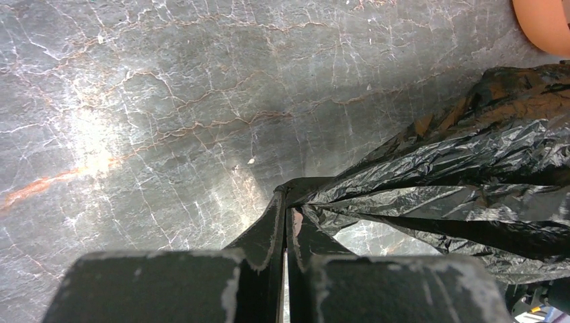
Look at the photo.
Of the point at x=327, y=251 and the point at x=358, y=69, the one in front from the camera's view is the point at x=327, y=251.
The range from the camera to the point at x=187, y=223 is 0.188 m.
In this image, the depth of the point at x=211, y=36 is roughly 0.168 m.
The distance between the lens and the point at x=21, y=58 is 0.136 m.
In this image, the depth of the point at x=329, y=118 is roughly 0.214 m.
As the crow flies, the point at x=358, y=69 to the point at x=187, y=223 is 0.162 m.
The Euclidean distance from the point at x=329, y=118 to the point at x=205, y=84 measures 0.090 m.
